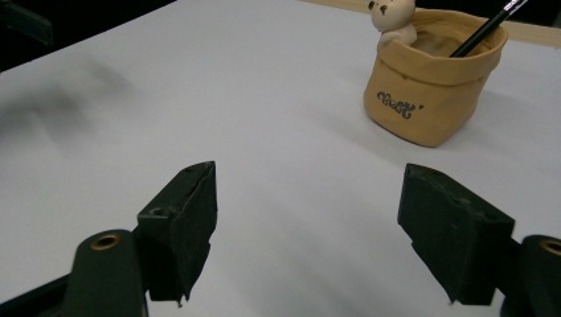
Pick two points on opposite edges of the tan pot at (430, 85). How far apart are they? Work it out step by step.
Physical size ~ 7.5 cm
Opposite edges: (380, 46), (478, 95)
Size in pixels = sqrt((478 - 380)**2 + (95 - 46)**2) = 110 px
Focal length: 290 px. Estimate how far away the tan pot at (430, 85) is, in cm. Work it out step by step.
Depth = focal length * physical size / size in pixels = 290 * 7.5 / 110 = 19.8 cm
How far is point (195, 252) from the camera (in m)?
0.079
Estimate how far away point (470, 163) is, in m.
0.210
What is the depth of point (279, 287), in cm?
17.1
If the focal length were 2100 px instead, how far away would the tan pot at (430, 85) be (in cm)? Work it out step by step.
Depth = focal length * physical size / size in pixels = 2100 * 7.5 / 110 = 143.2 cm
